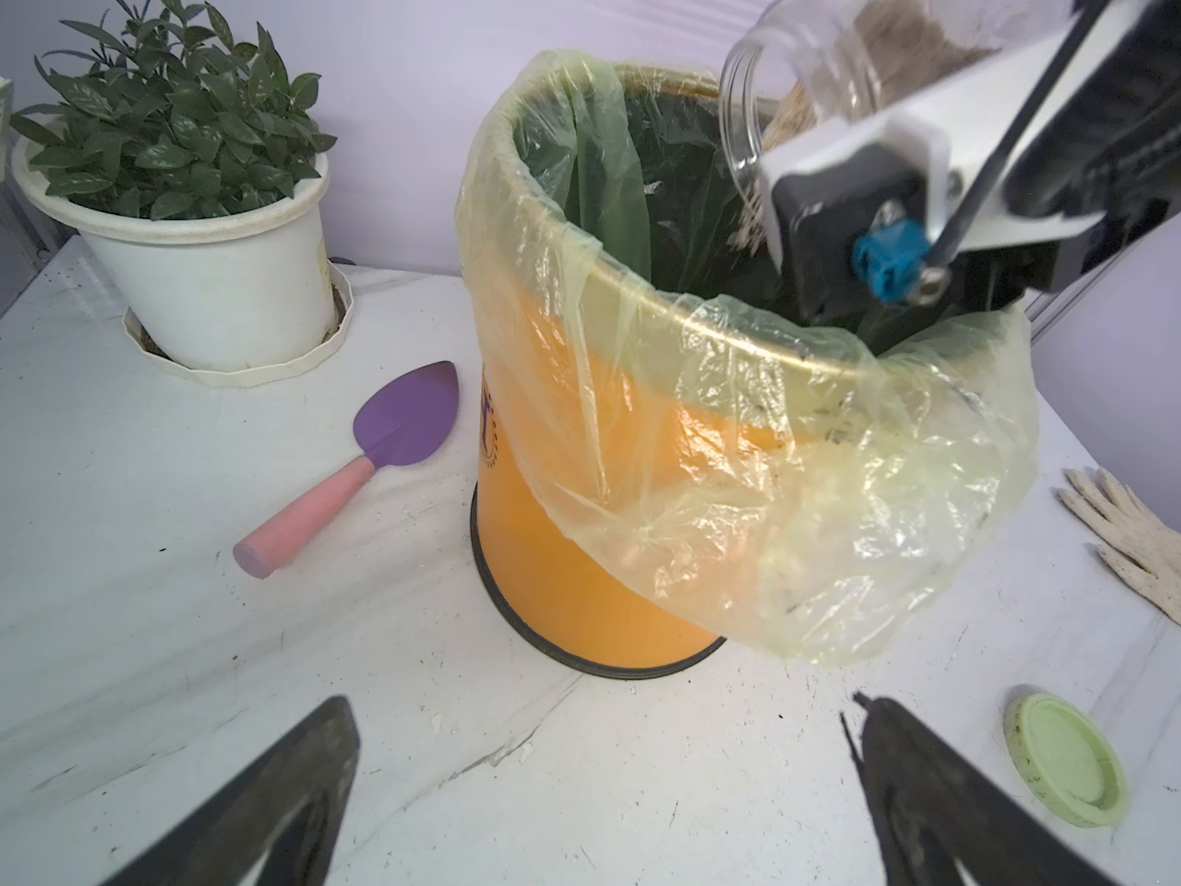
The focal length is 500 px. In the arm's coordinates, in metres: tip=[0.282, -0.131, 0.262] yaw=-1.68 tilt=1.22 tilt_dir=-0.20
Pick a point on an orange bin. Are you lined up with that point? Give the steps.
Orange bin: pixel (571, 595)
Going straight down, the gripper lands at: (512, 860)
Offset right in the picture: about 0.011 m
Offset up in the picture: about 0.103 m
Picture right, in the arm's axes = (cos(yaw), sin(yaw)) = (cos(-1.68), sin(-1.68)) = (-0.109, -0.994)
Picture up, in the arm's axes = (-sin(yaw), cos(yaw)) = (0.994, -0.109)
Move = offset right * picture right + offset up * picture up = 0.011 * (-0.109, -0.994) + 0.103 * (0.994, -0.109) = (0.101, -0.022) m
Goal = tip + move = (0.282, -0.131) + (0.101, -0.022) = (0.383, -0.153) m
Length of the move = sqrt(0.101^2 + (-0.022)^2) = 0.103 m
Lined up (within 0.02 m)? 0.103 >= 0.02, so no
